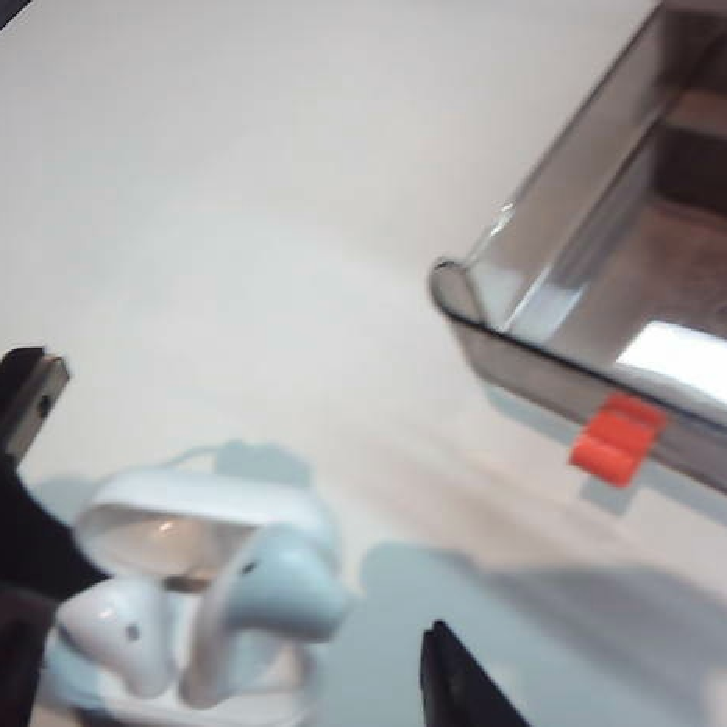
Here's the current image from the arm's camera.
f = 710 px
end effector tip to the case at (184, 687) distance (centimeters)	1.3
